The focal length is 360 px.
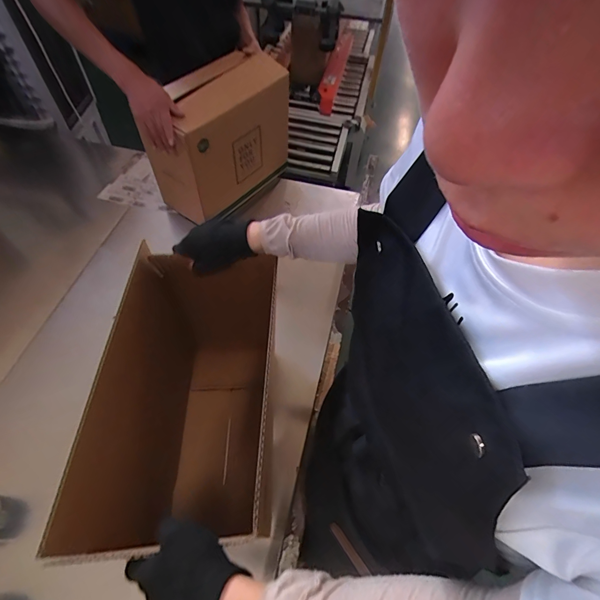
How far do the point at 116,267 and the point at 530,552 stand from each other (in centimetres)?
115.9

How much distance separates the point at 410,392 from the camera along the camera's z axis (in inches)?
9.96

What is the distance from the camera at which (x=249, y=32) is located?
1309 mm

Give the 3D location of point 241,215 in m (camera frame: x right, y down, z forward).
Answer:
(-0.208, -0.297, 1.287)

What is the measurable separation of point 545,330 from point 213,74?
45.18 inches

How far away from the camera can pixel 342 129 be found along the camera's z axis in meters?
2.082

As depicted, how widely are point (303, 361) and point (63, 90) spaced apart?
2029 mm

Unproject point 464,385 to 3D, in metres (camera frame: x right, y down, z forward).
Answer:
(0.093, 0.048, 0.206)

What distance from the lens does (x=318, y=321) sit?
1.062m

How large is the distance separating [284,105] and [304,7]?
1.207 meters

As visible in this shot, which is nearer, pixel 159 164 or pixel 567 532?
pixel 567 532

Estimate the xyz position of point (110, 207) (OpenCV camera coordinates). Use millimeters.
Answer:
(-659, -321, 1263)

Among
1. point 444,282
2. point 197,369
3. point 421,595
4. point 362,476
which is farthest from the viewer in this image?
point 197,369

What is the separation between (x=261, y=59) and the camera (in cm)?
108.8

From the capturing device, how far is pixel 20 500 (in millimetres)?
821

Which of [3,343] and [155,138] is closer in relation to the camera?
[155,138]

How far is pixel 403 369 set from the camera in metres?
0.261

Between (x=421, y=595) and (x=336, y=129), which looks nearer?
(x=421, y=595)

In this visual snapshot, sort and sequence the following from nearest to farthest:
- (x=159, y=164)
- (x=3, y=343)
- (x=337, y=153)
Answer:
(x=159, y=164)
(x=3, y=343)
(x=337, y=153)

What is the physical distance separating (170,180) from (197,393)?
2.101 ft

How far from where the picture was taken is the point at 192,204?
119.6cm

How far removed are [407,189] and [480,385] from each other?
155 mm

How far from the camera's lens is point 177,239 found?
129.2 centimetres
